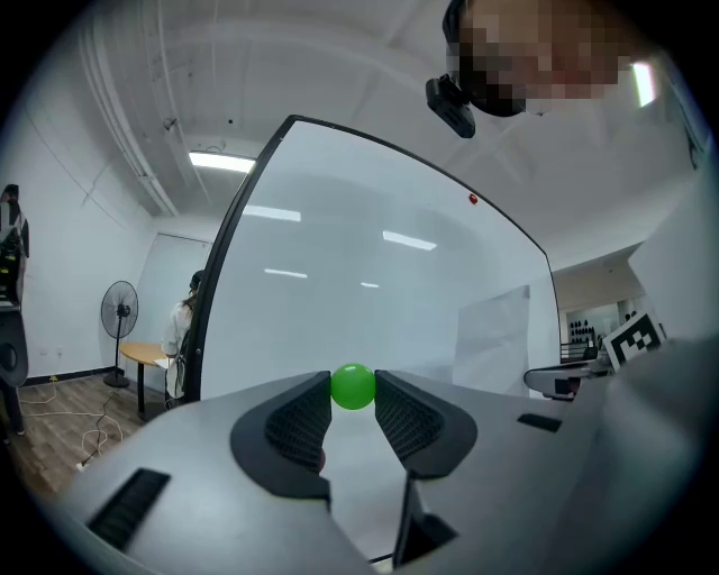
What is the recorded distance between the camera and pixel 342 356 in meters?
0.18

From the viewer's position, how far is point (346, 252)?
0.22 metres

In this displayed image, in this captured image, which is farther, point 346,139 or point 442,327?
point 346,139

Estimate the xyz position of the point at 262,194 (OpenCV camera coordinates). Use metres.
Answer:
(-0.132, -0.126, 0.196)

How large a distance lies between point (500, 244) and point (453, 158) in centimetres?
71.9

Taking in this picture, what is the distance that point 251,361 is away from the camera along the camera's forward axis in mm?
151

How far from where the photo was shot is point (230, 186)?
5.987 feet

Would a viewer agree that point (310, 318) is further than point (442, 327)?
No

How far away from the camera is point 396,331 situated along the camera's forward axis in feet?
0.70

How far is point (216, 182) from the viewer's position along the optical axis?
1643mm

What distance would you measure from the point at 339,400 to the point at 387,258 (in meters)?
0.19

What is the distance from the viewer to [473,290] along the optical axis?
0.29 meters

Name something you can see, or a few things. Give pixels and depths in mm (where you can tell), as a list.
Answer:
- small green ball (354,388): 97 mm
- person (181,329)
- small table (140,354)
- standing fan (118,307)

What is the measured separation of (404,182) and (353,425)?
40.1 centimetres

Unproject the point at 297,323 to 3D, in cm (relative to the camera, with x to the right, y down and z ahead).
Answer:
(-6.7, 4.0, 17.6)

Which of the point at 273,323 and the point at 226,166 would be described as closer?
the point at 273,323

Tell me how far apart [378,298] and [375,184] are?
7.83 inches

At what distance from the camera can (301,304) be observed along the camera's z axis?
18.2 cm
